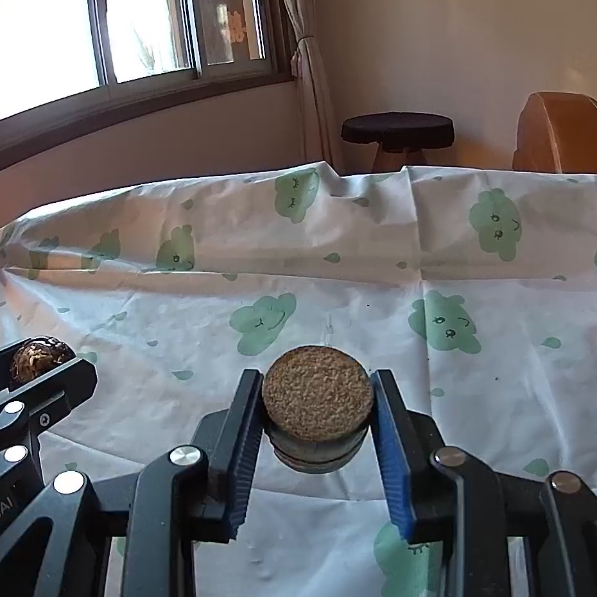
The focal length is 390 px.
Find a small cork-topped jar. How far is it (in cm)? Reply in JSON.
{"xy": [317, 394], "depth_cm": 10.5}
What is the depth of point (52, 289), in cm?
33.6
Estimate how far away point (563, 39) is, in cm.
154.7
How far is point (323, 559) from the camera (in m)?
0.129
